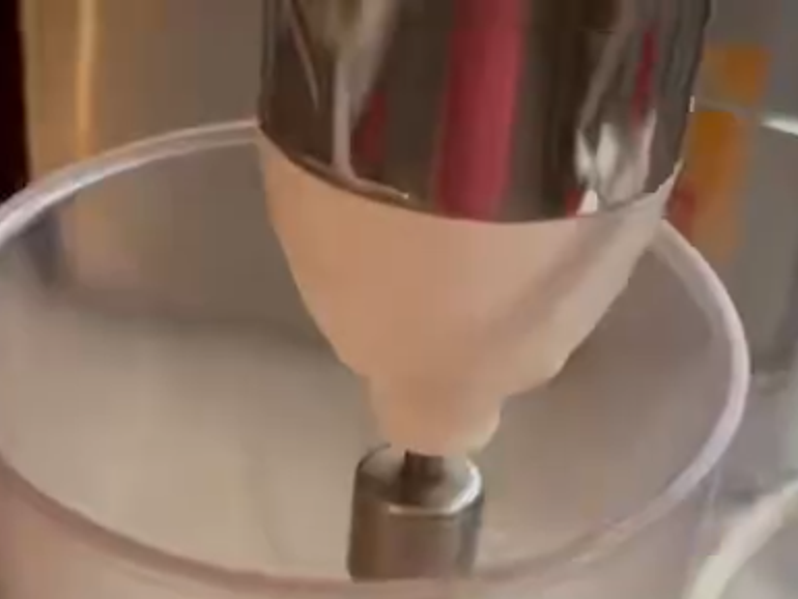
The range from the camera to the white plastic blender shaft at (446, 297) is 37.4 centimetres.
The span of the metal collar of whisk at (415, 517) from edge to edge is 2.1 centimetres.
